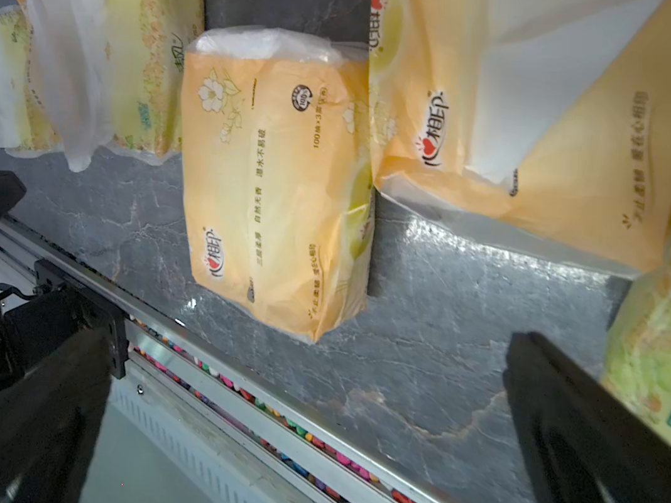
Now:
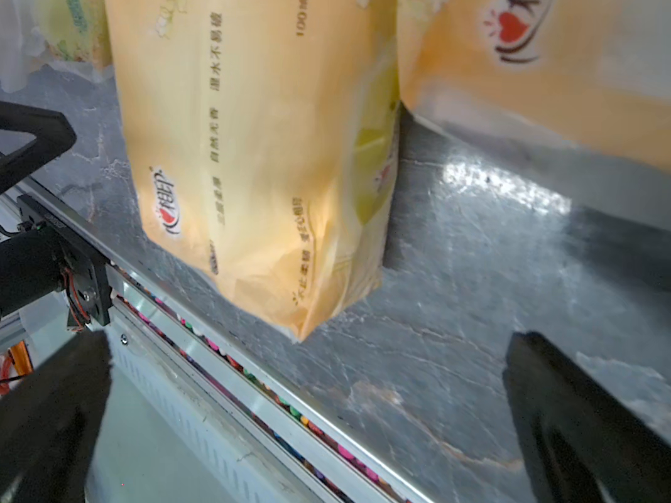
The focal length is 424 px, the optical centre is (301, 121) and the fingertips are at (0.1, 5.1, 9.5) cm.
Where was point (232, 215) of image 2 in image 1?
[267, 258]
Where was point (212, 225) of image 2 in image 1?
[253, 266]
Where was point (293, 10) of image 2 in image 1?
[312, 132]
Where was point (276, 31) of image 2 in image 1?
[300, 143]
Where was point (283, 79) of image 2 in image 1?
[305, 171]
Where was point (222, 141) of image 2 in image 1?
[263, 209]
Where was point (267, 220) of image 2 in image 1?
[291, 260]
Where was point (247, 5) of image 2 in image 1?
[282, 127]
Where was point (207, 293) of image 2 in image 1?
[228, 332]
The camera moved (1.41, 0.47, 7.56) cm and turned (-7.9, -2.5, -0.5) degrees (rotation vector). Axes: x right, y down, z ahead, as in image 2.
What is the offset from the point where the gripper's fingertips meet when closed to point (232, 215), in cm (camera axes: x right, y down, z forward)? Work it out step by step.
Match in image 1: (267, 258)
Lens distortion: small
Corrected for the turn = (267, 258) rotated by (7.9, 2.5, 0.5) degrees = (286, 195)
Shift in x = 286 - 232 = 54 px
Pixels from centre = 286 - 301 = -15 px
Depth = (focal length * move right - pixels from centre * move ahead) / shift = (424 * 1.41 - (-15) * 7.56) / 54 = (597.84 - (-113.4)) / 54 = 711.24 / 54 = 13.2 cm
Right of the camera = (x - centre x) * depth / focal length = (232 - 301) * 13.2 / 424 = -2.1 cm
Down from the camera = (y - centre y) * depth / focal length = (215 - 121) * 13.2 / 424 = 2.9 cm
Offset = (right, down, depth) - fingertips = (-2.1, 2.9, 13.2) - (0.1, 5.1, 9.5) = (-2.2, -2.2, 3.7) cm
If I closed now, would that point be between the fingertips? no
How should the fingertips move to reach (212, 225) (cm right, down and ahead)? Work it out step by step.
Match in image 1: (253, 266)
Lens distortion: small
Corrected for the turn = (253, 266) rotated by (7.9, 2.5, 0.5) degrees = (272, 203)
Shift in x = 272 - 212 = 60 px
Pixels from centre = 272 - 301 = -29 px
Depth = (focal length * move right - pixels from centre * move ahead) / shift = (424 * 1.41 - (-29) * 7.56) / 60 = (597.84 - (-219.24)) / 60 = 817.08 / 60 = 13.6 cm
Right of the camera ≈ -2.9 cm
Down from the camera ≈ 3.1 cm
Offset = (right, down, depth) - fingertips = (-2.9, 3.1, 13.6) - (0.1, 5.1, 9.5) = (-3.0, -2.0, 4.1) cm
If I closed now, would that point be between the fingertips? no
